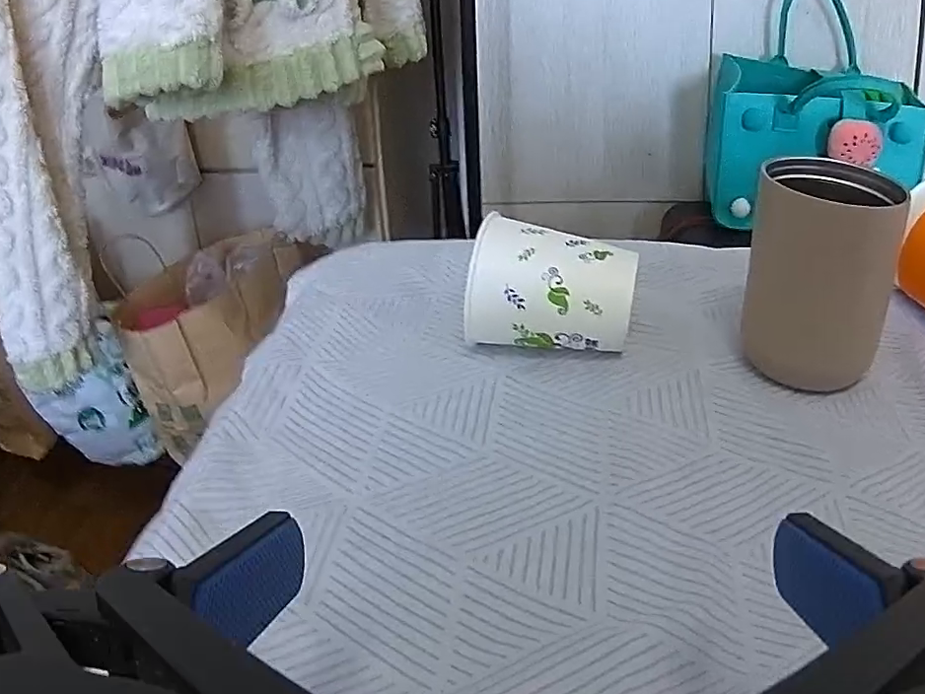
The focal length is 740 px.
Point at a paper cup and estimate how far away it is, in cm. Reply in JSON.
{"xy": [548, 299], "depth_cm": 35.3}
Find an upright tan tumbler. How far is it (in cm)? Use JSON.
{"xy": [819, 278], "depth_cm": 31.6}
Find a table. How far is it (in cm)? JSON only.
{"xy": [524, 487], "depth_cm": 29.6}
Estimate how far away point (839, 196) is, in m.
0.338
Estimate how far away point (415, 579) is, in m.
0.252
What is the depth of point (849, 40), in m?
0.931
